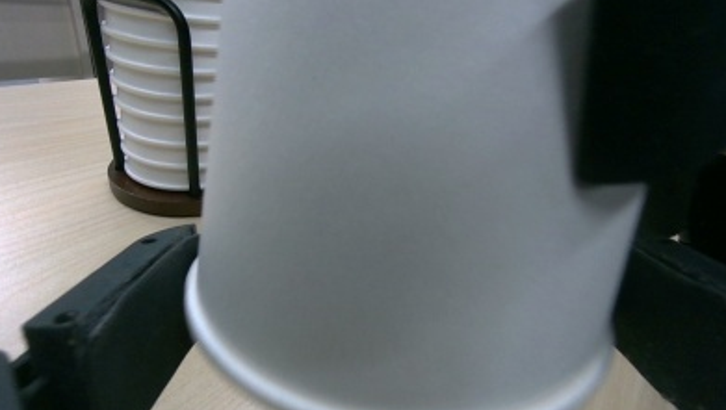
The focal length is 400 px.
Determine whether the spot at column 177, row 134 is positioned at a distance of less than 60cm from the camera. Yes
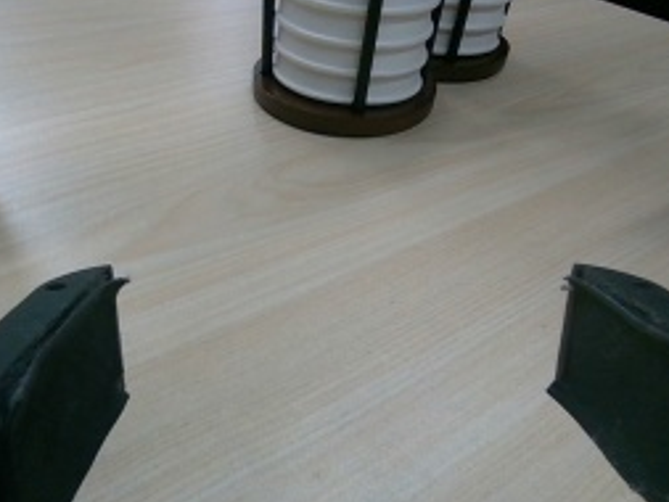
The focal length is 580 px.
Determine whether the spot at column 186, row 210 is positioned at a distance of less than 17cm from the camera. No
